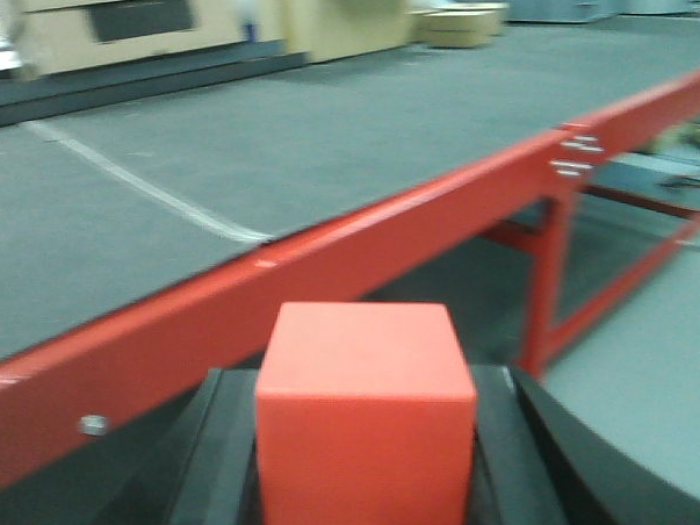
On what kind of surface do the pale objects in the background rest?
A grey surface with a red frame.
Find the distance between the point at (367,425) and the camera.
The distance from the camera to the point at (367,425) is 8.7 centimetres.
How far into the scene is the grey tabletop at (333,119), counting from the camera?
From the viewpoint of this photo, the grey tabletop at (333,119) is 109.9 centimetres away.
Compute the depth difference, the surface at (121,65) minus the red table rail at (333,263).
The surface at (121,65) sits deeper in the scene than the red table rail at (333,263), by 67.5 centimetres.
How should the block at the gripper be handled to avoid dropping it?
Keep the jaws closed evenly on opposite sides of it and move it steadily.
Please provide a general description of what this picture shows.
A red block is positioned between dark gripper jaws in front of a long grey surface with a red frame, with pale box-like objects in the background.
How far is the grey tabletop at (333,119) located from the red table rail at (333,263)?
The distance of the grey tabletop at (333,119) from the red table rail at (333,263) is about 51.6 centimetres.
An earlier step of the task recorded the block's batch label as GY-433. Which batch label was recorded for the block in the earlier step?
The recorded batch label was GY-433.
